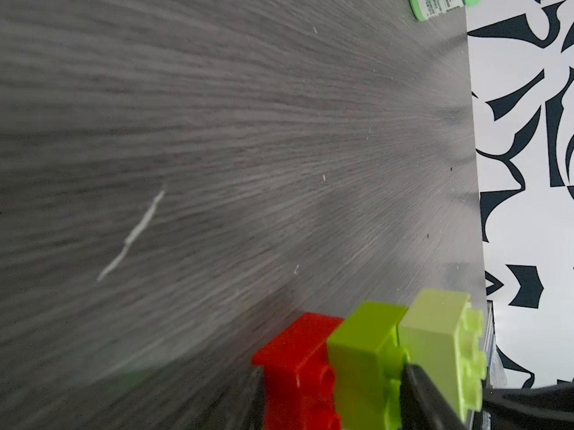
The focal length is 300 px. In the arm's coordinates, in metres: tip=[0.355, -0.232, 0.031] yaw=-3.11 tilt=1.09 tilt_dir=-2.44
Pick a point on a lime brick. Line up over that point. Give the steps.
Lime brick: pixel (367, 365)
Going straight down, the gripper lands at: (320, 388)
Gap right in the picture ≈ -0.002 m
Gap up in the picture ≈ 0.010 m
Picture right, in the arm's axes = (cos(yaw), sin(yaw)) = (cos(-3.11), sin(-3.11)) = (-1.000, -0.032)
Picture up, in the arm's axes = (-sin(yaw), cos(yaw)) = (0.032, -1.000)
Move = gap right × picture right + gap up × picture up = -0.002 × (-1.000, -0.032) + 0.010 × (0.032, -1.000) = (0.002, -0.010) m
Goal = tip + move = (0.355, -0.232) + (0.002, -0.010) = (0.357, -0.242) m
Length of the move = √(0.002² + (-0.010)²) = 0.010 m
Lined up already (within 0.02 m)? 0.010 < 0.02, so yes
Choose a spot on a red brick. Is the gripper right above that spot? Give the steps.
Red brick: pixel (297, 389)
Going straight down, the gripper lands at: (320, 388)
Gap right in the picture ≈ -0.014 m
Gap up in the picture ≈ 0.004 m
Picture right, in the arm's axes = (cos(yaw), sin(yaw)) = (cos(-3.11), sin(-3.11)) = (-1.000, -0.032)
Picture up, in the arm's axes = (-sin(yaw), cos(yaw)) = (0.032, -1.000)
Move = gap right × picture right + gap up × picture up = -0.014 × (-1.000, -0.032) + 0.004 × (0.032, -1.000) = (0.014, -0.004) m
Goal = tip + move = (0.355, -0.232) + (0.014, -0.004) = (0.369, -0.236) m
Length of the move = √(0.014² + (-0.004)²) = 0.015 m
Lined up (within 0.02 m)? 0.015 < 0.02, so yes
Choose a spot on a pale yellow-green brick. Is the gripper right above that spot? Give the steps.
Pale yellow-green brick: pixel (440, 342)
Going straight down, the gripper lands at: (320, 388)
Gap right in the picture ≈ 0.011 m
Gap up in the picture ≈ 0.016 m
Picture right, in the arm's axes = (cos(yaw), sin(yaw)) = (cos(-3.11), sin(-3.11)) = (-1.000, -0.032)
Picture up, in the arm's axes = (-sin(yaw), cos(yaw)) = (0.032, -1.000)
Move = gap right × picture right + gap up × picture up = 0.011 × (-1.000, -0.032) + 0.016 × (0.032, -1.000) = (-0.010, -0.016) m
Goal = tip + move = (0.355, -0.232) + (-0.010, -0.016) = (0.345, -0.248) m
Length of the move = √((-0.010)² + (-0.016)²) = 0.019 m
Lined up (within 0.02 m)? 0.019 < 0.02, so yes
